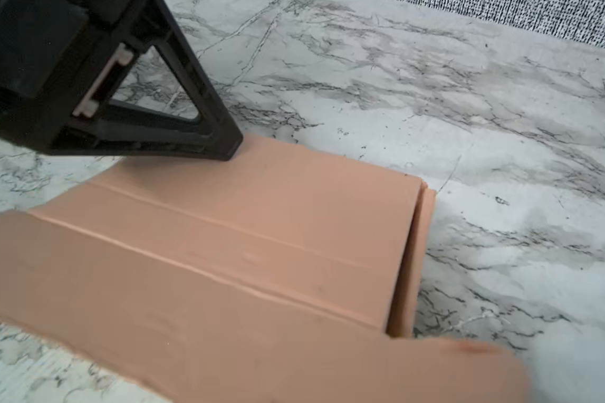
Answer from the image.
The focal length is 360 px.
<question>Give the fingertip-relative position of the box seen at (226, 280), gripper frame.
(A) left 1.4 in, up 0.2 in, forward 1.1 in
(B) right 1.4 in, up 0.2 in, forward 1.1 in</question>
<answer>(A) left 1.4 in, up 0.2 in, forward 1.1 in</answer>
